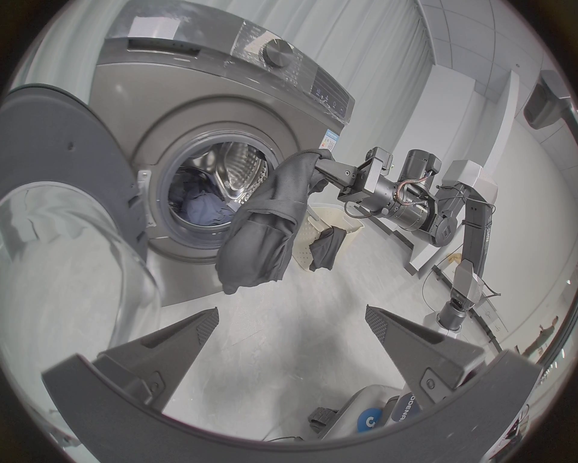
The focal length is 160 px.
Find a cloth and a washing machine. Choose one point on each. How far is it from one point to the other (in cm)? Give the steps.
Cloth: at (324, 250), depth: about 74.4 cm
Washing machine: at (207, 110), depth: about 21.7 cm
Difference across the image: about 44.2 cm
Depth difference = 74.4 - 21.7 = 52.7 cm
Total distance = sqrt(difference across the image^2 + depth difference^2) = sqrt(44.2^2 + 52.7^2) = 68.8 cm
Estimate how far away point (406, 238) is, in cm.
219.1
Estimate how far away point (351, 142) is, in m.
1.31
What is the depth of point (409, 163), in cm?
20.3
